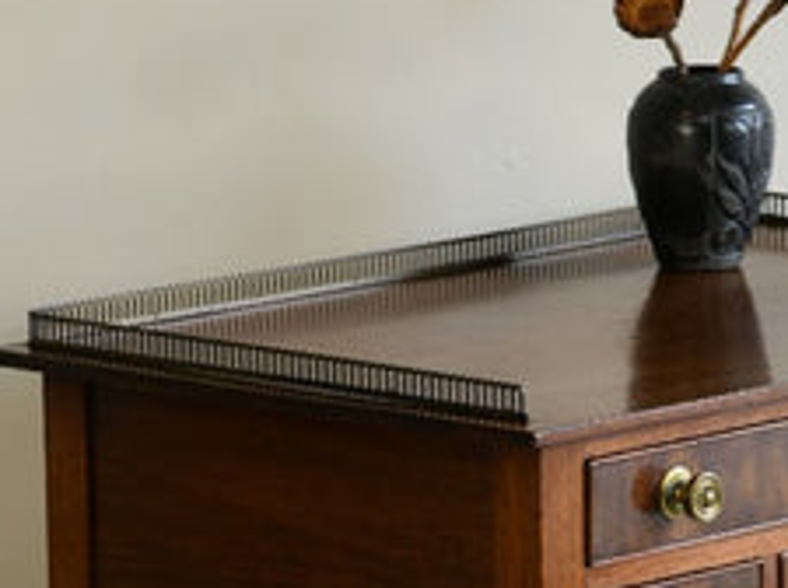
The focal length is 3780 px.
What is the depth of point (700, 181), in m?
3.225
